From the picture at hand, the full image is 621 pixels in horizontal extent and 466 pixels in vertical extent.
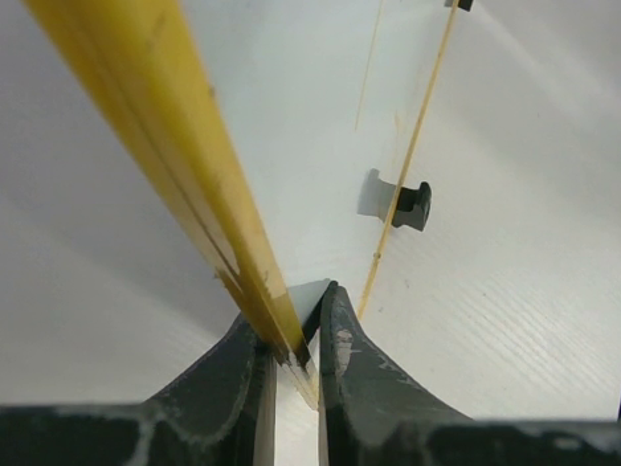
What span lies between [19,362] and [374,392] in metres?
0.165

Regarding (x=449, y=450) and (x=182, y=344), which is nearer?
(x=449, y=450)

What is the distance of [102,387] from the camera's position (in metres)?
0.213

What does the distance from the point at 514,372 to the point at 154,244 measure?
0.709ft

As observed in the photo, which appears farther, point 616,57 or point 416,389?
point 616,57

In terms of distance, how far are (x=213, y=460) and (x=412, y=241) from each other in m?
0.264

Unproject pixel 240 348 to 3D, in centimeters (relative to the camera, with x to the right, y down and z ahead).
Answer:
(-1.2, 2.0, 10.0)

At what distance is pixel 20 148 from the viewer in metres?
0.215

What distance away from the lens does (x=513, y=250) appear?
34.8 centimetres

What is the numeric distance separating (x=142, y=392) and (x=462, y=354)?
172 mm

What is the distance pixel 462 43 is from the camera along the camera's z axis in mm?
366

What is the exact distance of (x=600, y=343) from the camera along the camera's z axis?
1.226ft

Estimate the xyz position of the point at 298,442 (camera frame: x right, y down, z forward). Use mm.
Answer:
(-5, 91, 249)

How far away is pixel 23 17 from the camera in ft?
0.741

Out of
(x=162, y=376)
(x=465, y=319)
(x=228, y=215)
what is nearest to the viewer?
(x=228, y=215)

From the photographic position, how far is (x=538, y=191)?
373 mm

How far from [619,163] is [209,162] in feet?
1.463

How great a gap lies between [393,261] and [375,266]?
13 millimetres

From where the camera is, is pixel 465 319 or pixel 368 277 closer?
pixel 368 277

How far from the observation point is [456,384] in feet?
0.991

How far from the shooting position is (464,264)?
0.324 meters

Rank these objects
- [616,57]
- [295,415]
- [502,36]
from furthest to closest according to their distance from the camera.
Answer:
[616,57] → [502,36] → [295,415]

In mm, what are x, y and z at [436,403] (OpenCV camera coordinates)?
(18, 24, 82)
